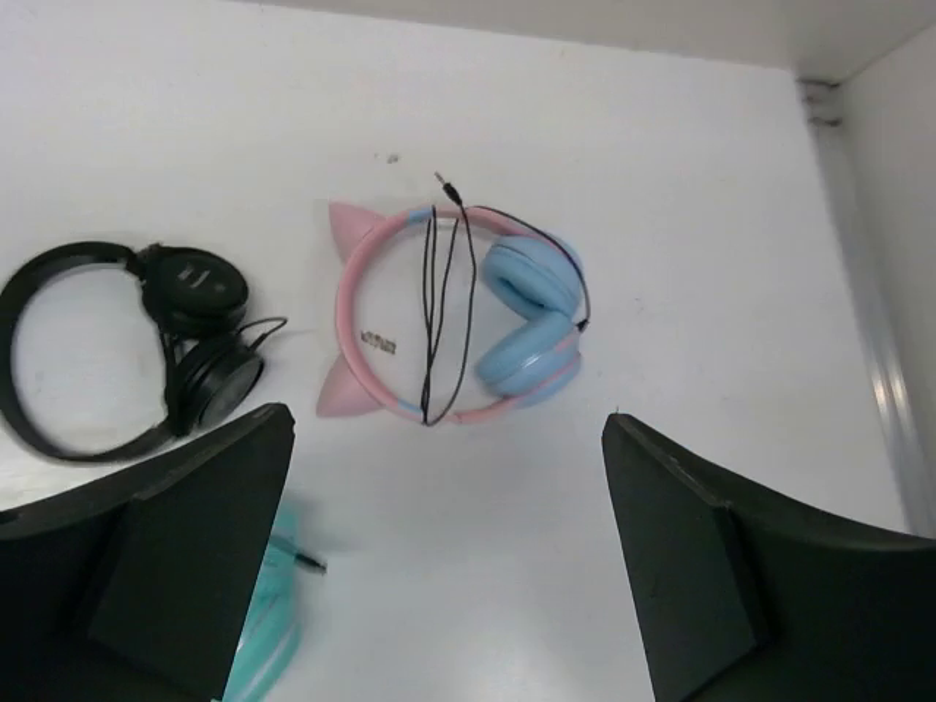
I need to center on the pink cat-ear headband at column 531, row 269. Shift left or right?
With the gripper as reference, the pink cat-ear headband at column 531, row 269 sits to the right.
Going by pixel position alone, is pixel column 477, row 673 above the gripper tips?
No.
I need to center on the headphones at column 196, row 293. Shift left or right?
With the gripper as reference, the headphones at column 196, row 293 sits to the left.
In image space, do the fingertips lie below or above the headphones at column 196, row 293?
The fingertips appear below the headphones at column 196, row 293 in the image.
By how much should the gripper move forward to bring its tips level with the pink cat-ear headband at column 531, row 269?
The forward distance from the fingertips along the tool axis to the pink cat-ear headband at column 531, row 269 is 256 mm.
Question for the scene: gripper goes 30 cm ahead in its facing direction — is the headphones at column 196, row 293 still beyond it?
no
